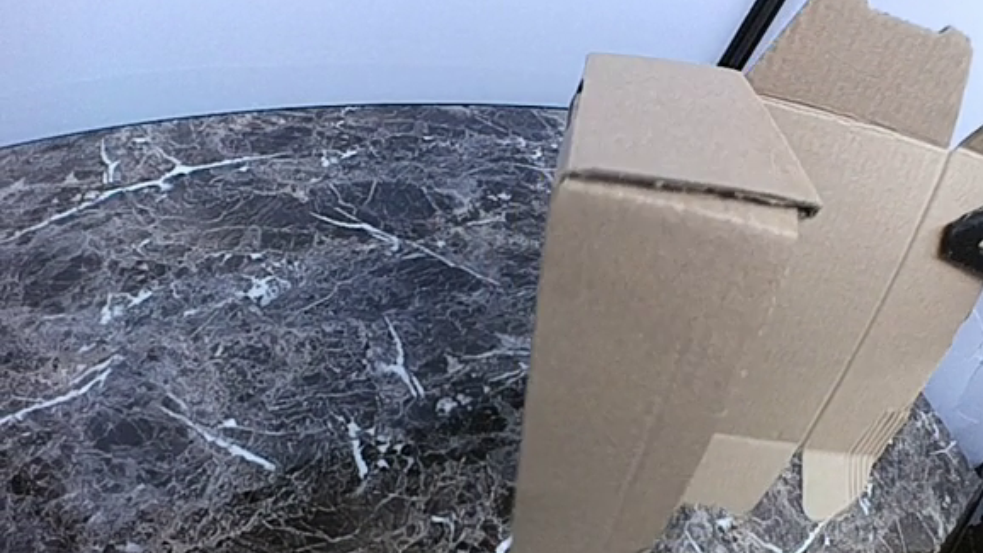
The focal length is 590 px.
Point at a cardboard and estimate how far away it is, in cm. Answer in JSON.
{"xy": [682, 191], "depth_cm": 10.4}
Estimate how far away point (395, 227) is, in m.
0.483
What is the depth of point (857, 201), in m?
0.188
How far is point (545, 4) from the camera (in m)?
0.620
